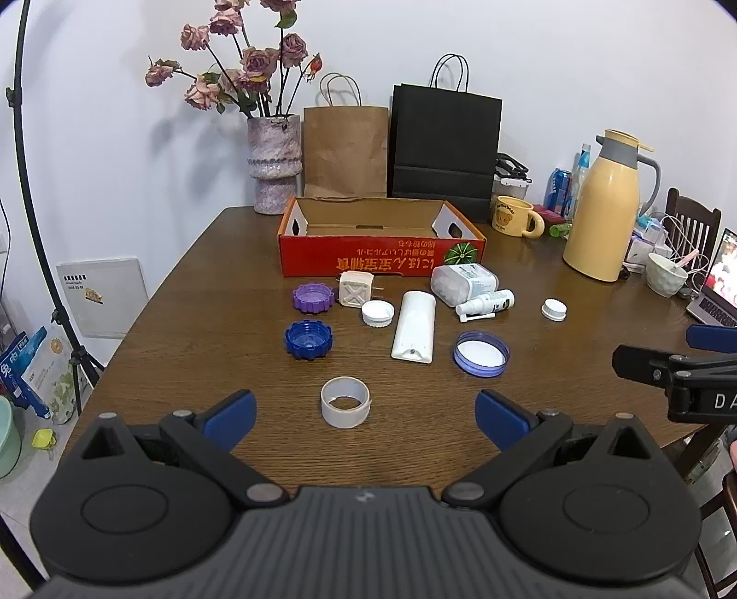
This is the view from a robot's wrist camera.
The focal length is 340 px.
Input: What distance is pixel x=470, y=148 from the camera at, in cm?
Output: 73.4 cm.
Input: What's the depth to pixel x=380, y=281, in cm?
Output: 53.6 cm.
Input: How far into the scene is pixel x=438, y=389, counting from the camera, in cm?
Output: 35.1 cm.
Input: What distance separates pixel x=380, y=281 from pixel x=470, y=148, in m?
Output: 0.453 m.
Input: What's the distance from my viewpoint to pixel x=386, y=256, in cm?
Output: 52.8 cm.
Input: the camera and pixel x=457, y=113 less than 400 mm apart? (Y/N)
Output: N.
